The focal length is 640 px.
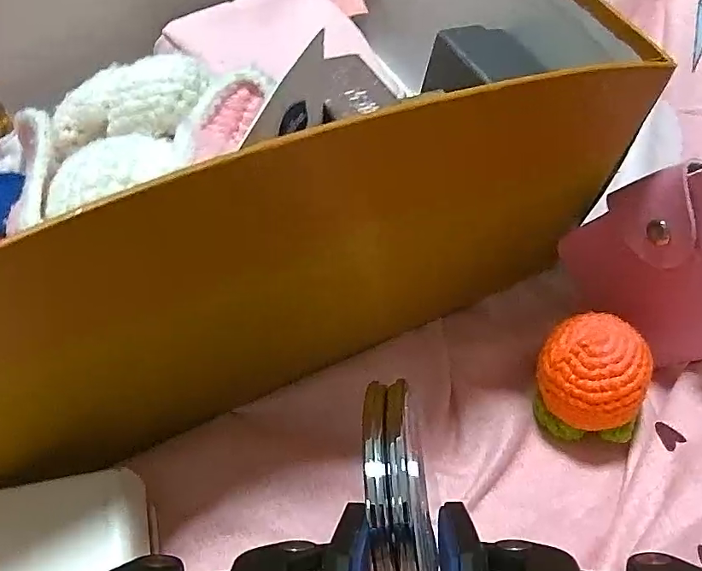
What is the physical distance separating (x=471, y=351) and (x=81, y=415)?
0.479 feet

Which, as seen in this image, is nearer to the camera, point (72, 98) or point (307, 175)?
point (307, 175)

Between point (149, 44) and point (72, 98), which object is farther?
point (149, 44)

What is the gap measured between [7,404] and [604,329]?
0.188 meters

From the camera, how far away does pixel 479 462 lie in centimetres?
21.2

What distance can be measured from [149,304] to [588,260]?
0.166m

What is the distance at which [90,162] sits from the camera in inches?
6.54

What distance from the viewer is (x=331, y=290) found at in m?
0.188

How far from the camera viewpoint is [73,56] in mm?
299

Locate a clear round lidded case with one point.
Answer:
(400, 506)

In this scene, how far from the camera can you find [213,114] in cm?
19.0

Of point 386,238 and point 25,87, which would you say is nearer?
point 386,238

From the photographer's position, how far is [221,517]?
188 millimetres

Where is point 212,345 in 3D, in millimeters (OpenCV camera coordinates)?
(-39, 16, 177)

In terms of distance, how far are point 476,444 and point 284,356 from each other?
7.4cm

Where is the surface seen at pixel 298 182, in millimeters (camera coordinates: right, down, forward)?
(-12, -24, 145)

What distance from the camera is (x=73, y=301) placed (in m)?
0.133

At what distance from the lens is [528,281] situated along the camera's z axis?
0.266 m

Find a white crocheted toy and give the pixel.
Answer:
[127,121]

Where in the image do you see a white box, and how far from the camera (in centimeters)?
[55, 549], 15.2 centimeters

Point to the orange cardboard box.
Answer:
(204,275)

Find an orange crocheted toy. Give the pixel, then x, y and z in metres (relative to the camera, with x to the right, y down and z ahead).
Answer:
(593,378), at (0.081, 0.030, 0.202)
